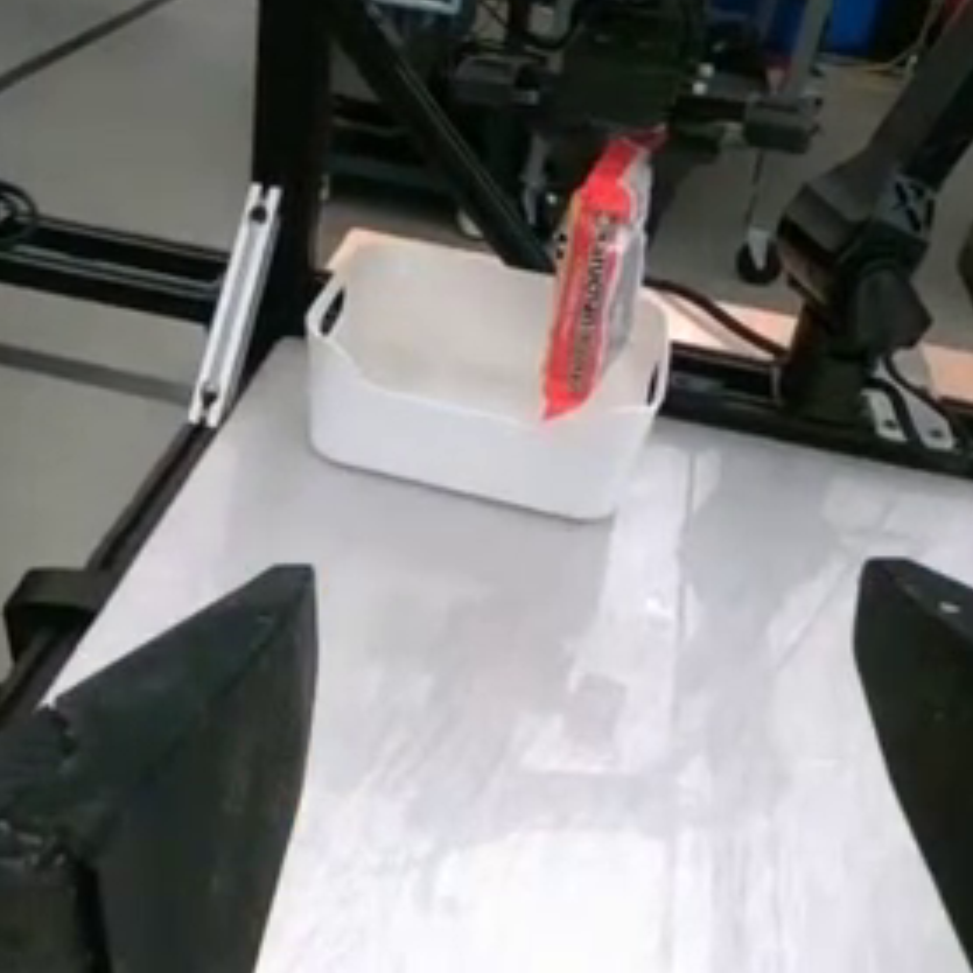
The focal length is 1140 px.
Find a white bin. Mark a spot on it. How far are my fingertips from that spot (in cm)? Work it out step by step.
Where the fingertips would meet: pixel (585, 607), depth ≈ 10.9 cm
White bin: pixel (425, 320), depth ≈ 69.5 cm
Ahead = object depth − fingertip depth = 69.5 − 10.9 = 58.6 cm
Right of the fingertips ≈ -4.1 cm
Down from the fingertips ≈ -7.6 cm
Straight-line distance = √(ahead² + right² + down²) = √(58.6² + (-4.1)² + (-7.6)²) = 59.2 cm
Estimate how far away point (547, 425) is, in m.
0.588
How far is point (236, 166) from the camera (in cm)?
299.6
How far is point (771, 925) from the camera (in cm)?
43.6
